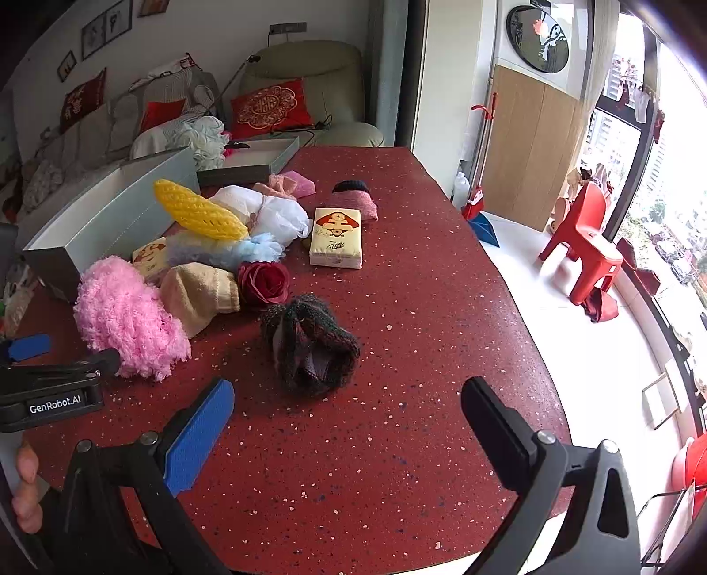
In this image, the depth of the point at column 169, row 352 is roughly 18.2 cm.
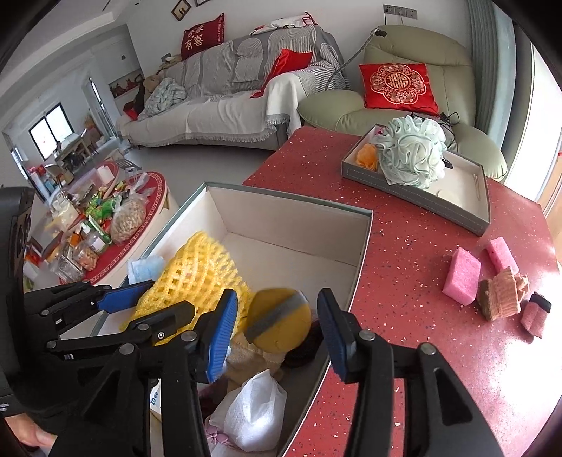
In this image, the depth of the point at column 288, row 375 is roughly 18.7 cm.
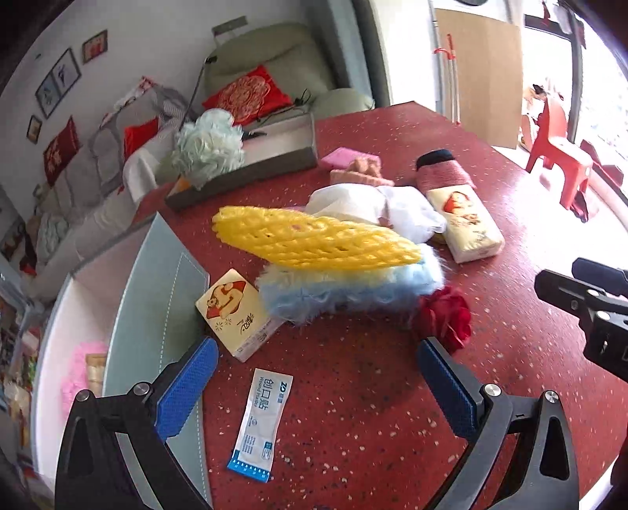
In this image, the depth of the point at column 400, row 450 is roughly 12.2 cm.
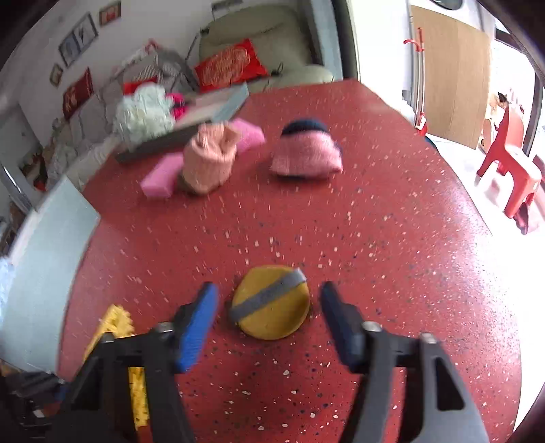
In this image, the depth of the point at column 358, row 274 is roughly 13.1 cm.
